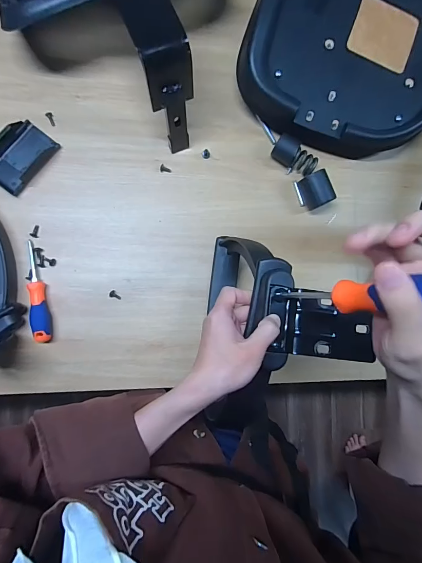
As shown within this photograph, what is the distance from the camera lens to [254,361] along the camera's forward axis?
0.321m

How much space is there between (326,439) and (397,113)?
1.349 meters

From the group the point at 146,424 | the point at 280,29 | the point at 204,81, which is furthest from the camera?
the point at 204,81

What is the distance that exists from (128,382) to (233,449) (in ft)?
0.913

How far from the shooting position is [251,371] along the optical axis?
1.050 feet

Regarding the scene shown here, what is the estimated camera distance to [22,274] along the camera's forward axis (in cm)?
59.5

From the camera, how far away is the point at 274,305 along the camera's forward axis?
1.162ft

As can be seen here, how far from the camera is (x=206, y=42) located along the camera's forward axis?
26.63 inches

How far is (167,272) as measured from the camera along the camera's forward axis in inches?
24.76

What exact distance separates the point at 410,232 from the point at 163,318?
1.568ft

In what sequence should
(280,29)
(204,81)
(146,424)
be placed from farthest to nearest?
(204,81) → (280,29) → (146,424)

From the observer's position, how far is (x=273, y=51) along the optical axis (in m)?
0.605

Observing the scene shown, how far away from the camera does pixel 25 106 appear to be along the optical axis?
620 mm

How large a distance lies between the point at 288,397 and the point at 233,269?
1.056m

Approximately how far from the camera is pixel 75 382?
588 mm

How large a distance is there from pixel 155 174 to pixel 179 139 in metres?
0.081

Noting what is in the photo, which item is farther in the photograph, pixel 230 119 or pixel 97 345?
pixel 230 119

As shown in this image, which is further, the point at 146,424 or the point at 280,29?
the point at 280,29

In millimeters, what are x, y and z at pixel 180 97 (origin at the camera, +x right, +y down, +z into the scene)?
(-50, -308, 537)

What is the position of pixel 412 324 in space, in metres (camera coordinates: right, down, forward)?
(0.129, 0.028, 0.205)

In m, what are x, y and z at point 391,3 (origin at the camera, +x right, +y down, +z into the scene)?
(0.364, -0.558, 0.645)

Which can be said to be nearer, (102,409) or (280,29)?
(102,409)

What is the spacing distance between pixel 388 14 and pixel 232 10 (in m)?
0.319
